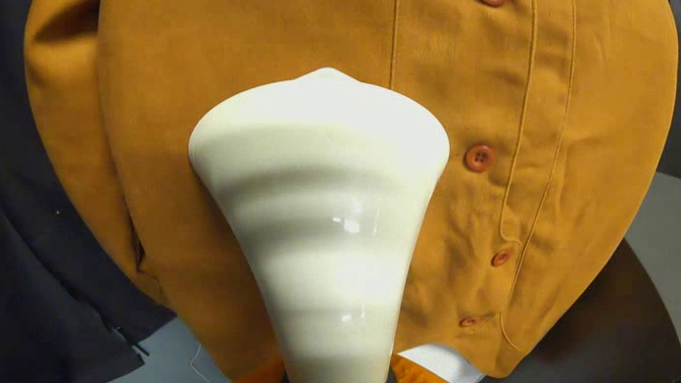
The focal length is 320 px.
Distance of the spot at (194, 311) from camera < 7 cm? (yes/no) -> no
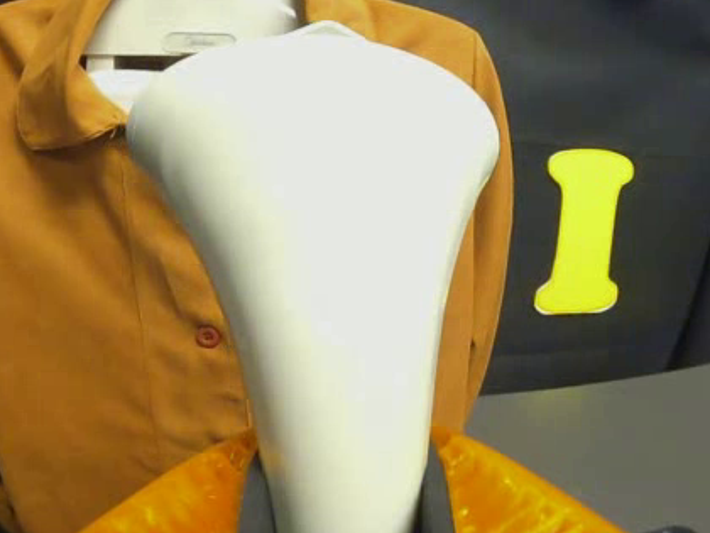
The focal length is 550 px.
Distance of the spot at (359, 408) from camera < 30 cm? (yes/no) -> yes
